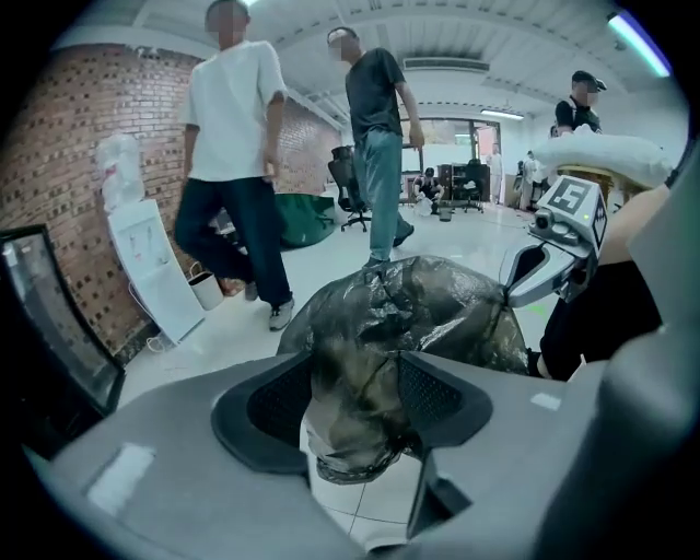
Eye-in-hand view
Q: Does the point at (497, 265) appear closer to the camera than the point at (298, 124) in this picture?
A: Yes.
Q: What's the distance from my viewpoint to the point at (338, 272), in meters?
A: That's 1.27 meters.
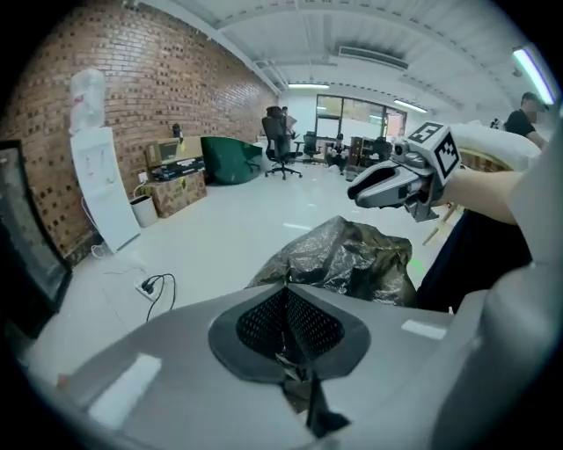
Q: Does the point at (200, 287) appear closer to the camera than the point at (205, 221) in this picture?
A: Yes.
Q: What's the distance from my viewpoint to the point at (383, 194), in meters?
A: That's 0.16 meters.
